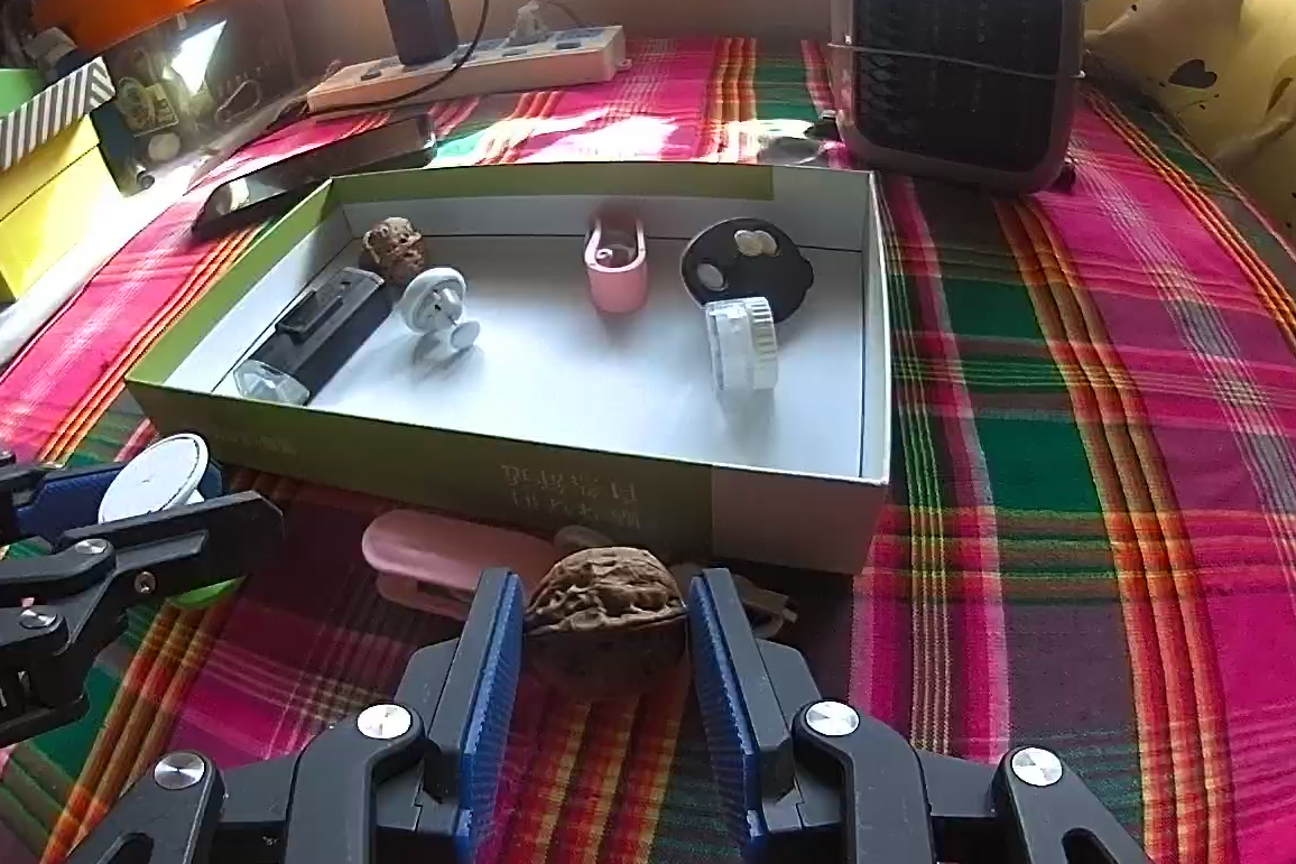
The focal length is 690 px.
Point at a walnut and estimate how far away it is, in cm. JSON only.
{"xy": [605, 622], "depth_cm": 11.3}
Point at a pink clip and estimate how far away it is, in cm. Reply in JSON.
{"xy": [618, 238], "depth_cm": 25.1}
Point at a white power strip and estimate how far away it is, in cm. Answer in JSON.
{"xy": [581, 55], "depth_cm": 43.0}
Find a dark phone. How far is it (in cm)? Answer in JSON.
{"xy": [276, 187], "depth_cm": 36.8}
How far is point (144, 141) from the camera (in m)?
0.551
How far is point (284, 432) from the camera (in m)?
0.184
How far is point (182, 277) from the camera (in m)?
0.336
